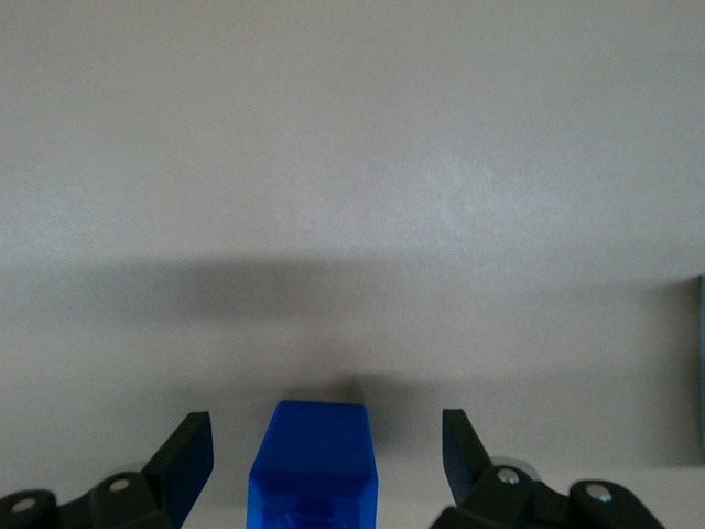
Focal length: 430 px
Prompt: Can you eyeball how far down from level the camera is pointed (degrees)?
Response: 88°

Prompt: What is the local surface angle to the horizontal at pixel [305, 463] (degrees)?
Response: 87°

